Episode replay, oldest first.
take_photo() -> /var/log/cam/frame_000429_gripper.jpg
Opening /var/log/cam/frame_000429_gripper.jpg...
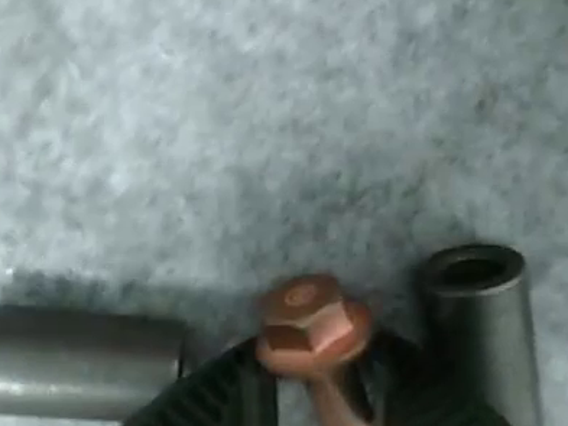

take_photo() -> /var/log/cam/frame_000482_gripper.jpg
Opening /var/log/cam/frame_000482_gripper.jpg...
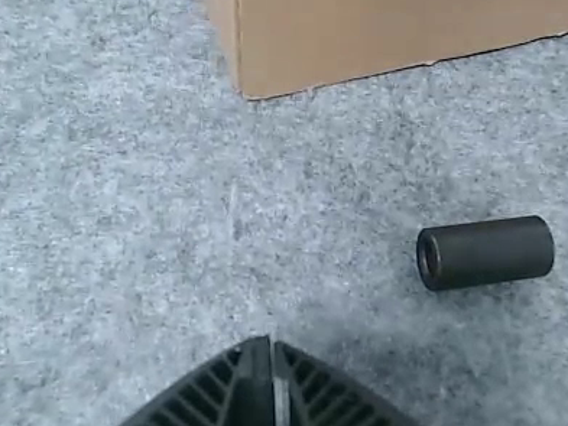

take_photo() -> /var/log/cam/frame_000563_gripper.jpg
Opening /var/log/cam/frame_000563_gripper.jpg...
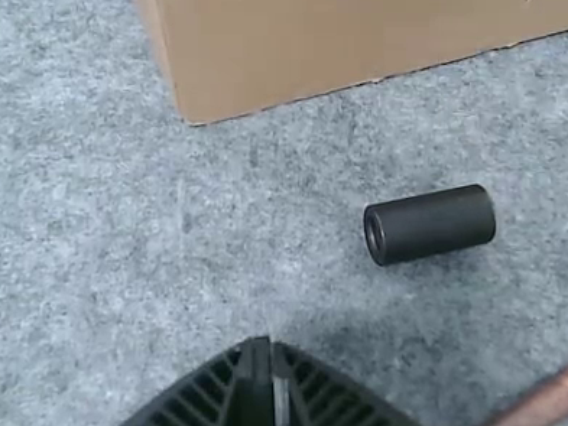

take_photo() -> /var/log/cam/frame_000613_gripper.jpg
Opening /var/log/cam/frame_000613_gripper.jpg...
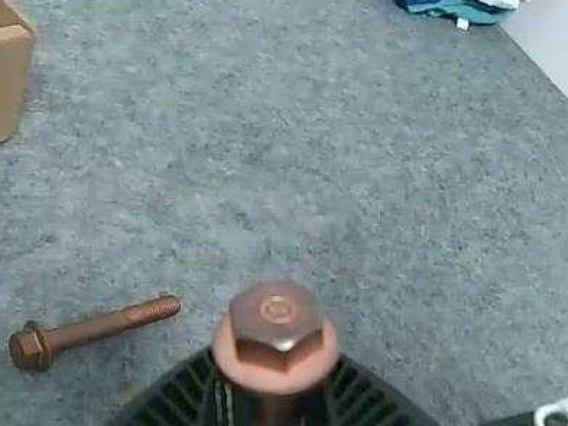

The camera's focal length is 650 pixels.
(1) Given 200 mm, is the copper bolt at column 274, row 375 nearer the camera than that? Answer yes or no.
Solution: yes
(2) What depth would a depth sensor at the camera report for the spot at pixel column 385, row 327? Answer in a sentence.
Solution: The spot at pixel column 385, row 327 is at a depth of 359 mm.
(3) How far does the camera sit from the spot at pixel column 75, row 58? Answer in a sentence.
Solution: The spot at pixel column 75, row 58 has a depth from the camera of 388 mm.
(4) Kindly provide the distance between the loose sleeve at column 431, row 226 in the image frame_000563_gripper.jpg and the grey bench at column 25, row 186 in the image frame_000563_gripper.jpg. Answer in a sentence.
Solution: Going straight from the loose sleeve at column 431, row 226 in the image frame_000563_gripper.jpg to the grey bench at column 25, row 186 in the image frame_000563_gripper.jpg covers 122 mm.
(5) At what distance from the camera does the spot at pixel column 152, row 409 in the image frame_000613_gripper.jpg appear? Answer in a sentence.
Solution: The spot at pixel column 152, row 409 in the image frame_000613_gripper.jpg appears at a camera distance of 104 mm.
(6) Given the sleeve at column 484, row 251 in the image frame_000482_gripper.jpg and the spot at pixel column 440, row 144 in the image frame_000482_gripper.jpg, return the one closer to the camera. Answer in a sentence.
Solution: Looking at the sleeve at column 484, row 251 in the image frame_000482_gripper.jpg and the spot at pixel column 440, row 144 in the image frame_000482_gripper.jpg, what sits nearer the lens is the sleeve at column 484, row 251 in the image frame_000482_gripper.jpg.
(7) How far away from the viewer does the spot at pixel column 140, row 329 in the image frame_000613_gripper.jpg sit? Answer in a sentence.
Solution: In camera coordinates, the spot at pixel column 140, row 329 in the image frame_000613_gripper.jpg has a depth of 294 mm.
